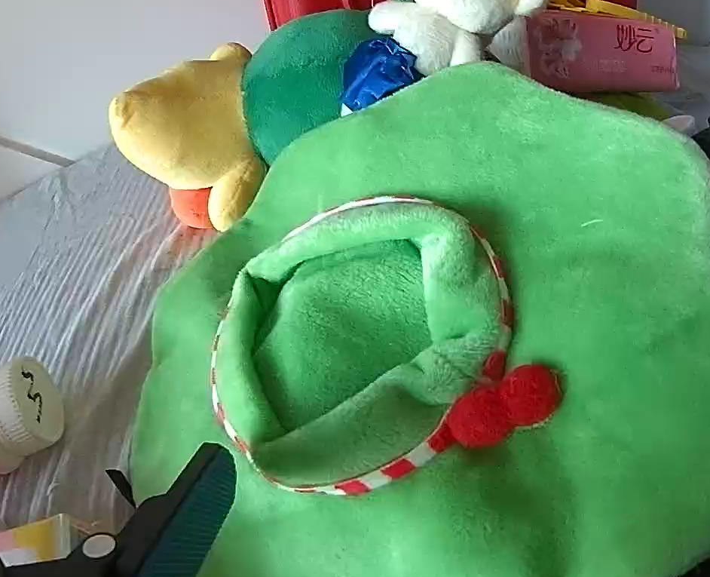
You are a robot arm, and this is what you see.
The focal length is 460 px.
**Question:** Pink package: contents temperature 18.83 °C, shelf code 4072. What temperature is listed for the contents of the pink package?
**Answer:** 18.83 °C

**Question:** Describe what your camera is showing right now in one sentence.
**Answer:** A large green plush hat-like item with a red-and-white striped band and red pom-poms lies on a light striped fabric, with stuffed toys, a pink package and a white-capped container around it.

**Question:** How far into the scene is the green plush hat at <473, 342>, counting from the camera? Tell me briefly.
**Answer:** I'd say 10.3 centimeters.

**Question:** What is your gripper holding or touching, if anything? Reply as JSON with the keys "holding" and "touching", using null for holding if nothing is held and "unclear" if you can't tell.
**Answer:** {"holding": null, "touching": "unclear"}

**Question:** Depth reading at point <135, 436>? Tell me briefly.
**Answer:** The camera is 16.7 centimeters from point <135, 436>.

**Question:** Please estimate how far point <231, 548> lies from the green plush hat at <473, 342>. Tell me briefly.
**Answer:** 9.4 centimeters or so.

**Question:** Depth estimate for point <231, 548>, please. Tell me briefly.
**Answer:** 11.9 centimeters, roughly.

